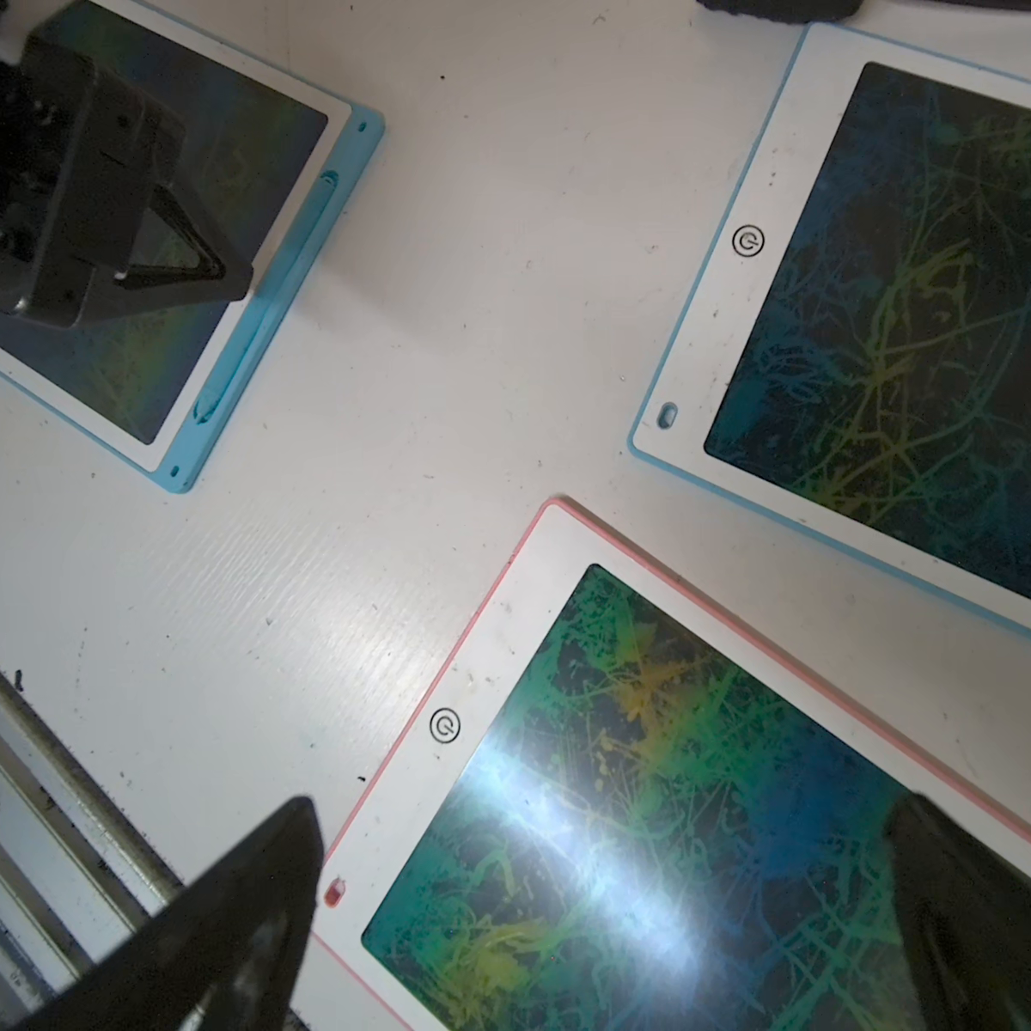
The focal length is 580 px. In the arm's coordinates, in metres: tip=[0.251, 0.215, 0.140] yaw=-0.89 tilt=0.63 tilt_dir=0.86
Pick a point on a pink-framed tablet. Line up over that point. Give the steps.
Pink-framed tablet: at (609, 850)
Where the gripper would land: (632, 709)
Offset right in the image ≈ -0.009 m
Offset up in the image ≈ -0.047 m
Image right, in the arm's axes = (cos(yaw), sin(yaw)) = (cos(-0.89), sin(-0.89)) = (0.629, -0.777)
Image up, in the arm's axes = (-sin(yaw), cos(yaw)) = (0.777, 0.629)
Move = offset right × image right + offset up × image up = -0.009 × (0.629, -0.777) + (-0.047) × (0.777, 0.629) = (-0.042, -0.023) m
Target = tip + move = (0.251, 0.215) + (-0.042, -0.023) = (0.209, 0.192) m
Length of the move = √((-0.042)² + (-0.023)²) = 0.048 m
Lined up already (within 0.02 m)? 0.048 ≥ 0.02, so no
